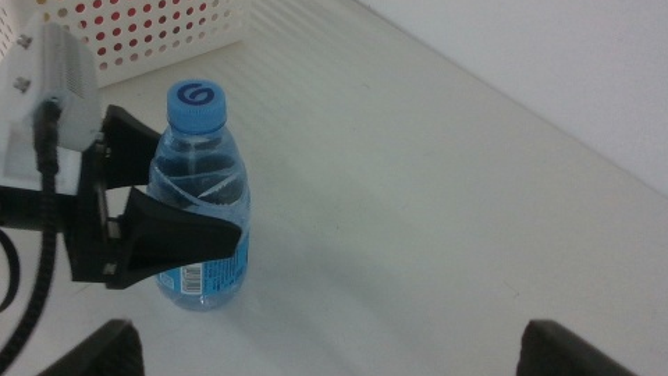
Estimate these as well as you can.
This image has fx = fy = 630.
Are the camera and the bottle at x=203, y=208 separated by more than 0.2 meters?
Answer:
Yep
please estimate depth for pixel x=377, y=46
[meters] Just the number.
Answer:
0.732
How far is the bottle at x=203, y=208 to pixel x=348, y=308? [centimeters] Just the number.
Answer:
15.4
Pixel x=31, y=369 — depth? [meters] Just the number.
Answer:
0.384
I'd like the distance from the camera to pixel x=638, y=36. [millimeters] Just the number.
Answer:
560
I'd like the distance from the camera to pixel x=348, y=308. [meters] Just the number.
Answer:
0.456
